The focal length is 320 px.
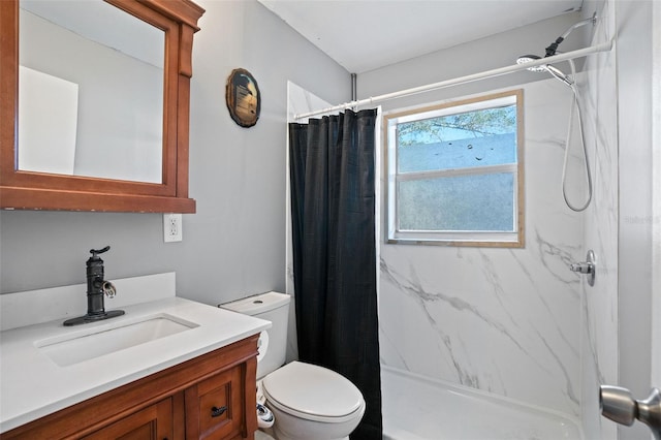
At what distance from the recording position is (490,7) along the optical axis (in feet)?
6.09

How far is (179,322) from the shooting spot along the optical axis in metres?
1.10

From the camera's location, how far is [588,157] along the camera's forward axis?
5.47ft

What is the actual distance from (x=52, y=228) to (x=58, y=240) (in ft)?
0.13

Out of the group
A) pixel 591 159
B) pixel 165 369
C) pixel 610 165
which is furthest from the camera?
pixel 591 159

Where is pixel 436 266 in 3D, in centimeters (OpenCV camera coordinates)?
(74, 33, 225)

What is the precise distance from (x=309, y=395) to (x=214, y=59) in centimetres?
160

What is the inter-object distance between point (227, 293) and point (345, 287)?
1.98 feet

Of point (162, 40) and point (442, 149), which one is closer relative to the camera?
point (162, 40)

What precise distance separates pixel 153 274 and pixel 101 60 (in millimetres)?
802

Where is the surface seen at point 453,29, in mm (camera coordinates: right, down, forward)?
(793, -1225, 2059)

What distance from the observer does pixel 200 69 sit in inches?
58.2

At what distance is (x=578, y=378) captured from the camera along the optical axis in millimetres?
1837

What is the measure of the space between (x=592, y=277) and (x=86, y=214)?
2125 millimetres

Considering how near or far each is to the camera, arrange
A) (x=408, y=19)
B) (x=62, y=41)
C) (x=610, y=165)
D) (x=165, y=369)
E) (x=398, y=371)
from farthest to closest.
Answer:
1. (x=398, y=371)
2. (x=408, y=19)
3. (x=610, y=165)
4. (x=62, y=41)
5. (x=165, y=369)

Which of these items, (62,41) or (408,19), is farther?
(408,19)

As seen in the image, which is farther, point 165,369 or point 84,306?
point 84,306

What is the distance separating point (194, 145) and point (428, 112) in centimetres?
165

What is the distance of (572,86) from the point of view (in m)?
1.61

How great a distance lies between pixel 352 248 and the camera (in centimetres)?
170

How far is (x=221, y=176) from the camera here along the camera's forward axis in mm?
1584

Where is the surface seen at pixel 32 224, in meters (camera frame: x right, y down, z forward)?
(-0.92, 0.01, 0.99)

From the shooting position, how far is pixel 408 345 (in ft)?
7.66
